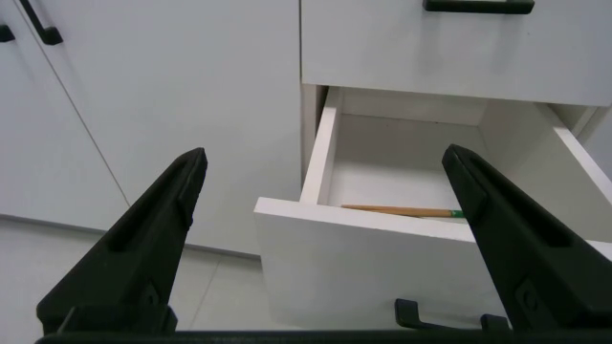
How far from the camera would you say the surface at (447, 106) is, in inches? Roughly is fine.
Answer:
Around 24 inches
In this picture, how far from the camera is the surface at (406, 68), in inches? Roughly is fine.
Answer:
Around 15 inches
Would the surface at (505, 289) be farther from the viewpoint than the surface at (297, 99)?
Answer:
No
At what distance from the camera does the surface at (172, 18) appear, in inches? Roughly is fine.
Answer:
Around 15 inches
